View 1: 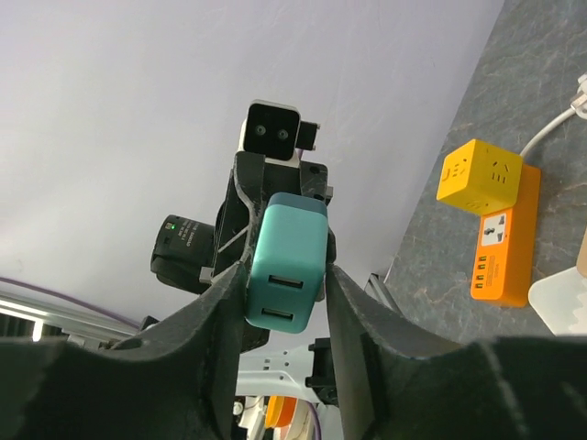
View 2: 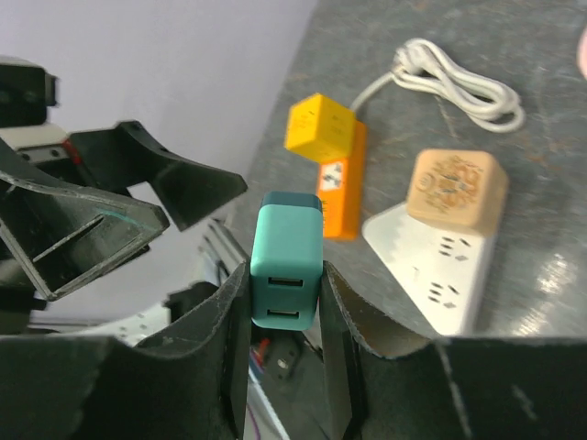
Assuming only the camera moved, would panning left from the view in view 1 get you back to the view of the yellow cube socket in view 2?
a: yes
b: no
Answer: b
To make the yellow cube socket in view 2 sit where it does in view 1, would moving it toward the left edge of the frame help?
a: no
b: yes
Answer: a
